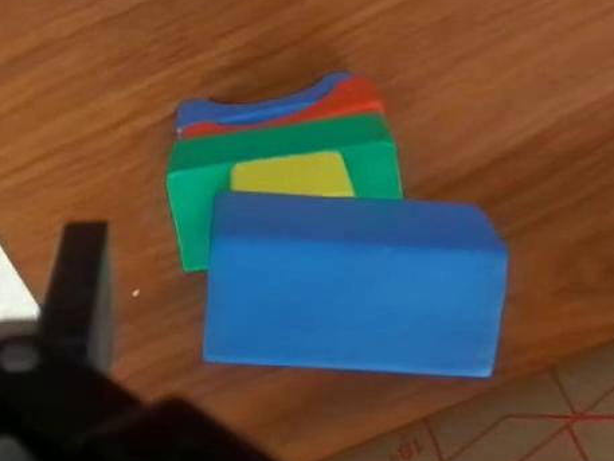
Between the point at [133, 140] and the point at [464, 351], the lens is nearest to the point at [464, 351].
